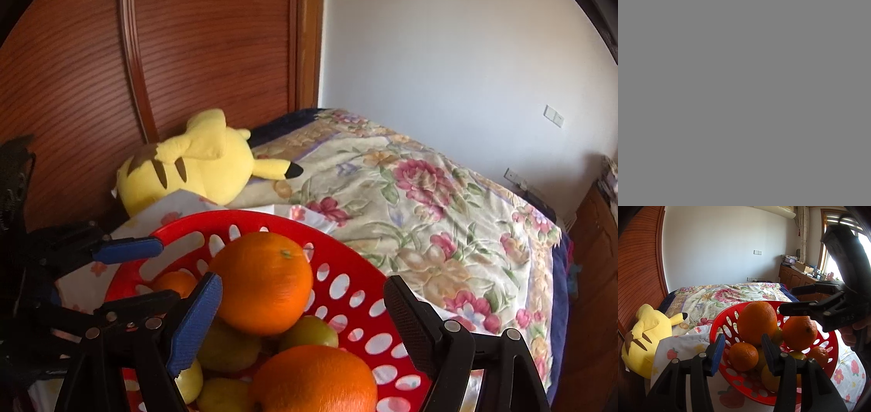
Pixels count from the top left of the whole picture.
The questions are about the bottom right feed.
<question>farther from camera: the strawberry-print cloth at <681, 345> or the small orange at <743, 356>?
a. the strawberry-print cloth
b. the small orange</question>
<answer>a.</answer>
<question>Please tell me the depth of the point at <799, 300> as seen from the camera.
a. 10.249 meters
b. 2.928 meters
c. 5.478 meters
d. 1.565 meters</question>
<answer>d.</answer>
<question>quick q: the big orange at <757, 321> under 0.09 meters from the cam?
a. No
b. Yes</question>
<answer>a.</answer>
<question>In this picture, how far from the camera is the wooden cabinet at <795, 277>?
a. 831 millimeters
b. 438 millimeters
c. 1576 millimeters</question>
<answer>c.</answer>
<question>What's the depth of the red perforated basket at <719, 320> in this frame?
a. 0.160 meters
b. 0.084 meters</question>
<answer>a.</answer>
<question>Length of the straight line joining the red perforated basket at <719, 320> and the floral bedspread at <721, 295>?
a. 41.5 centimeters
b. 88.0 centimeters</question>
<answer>b.</answer>
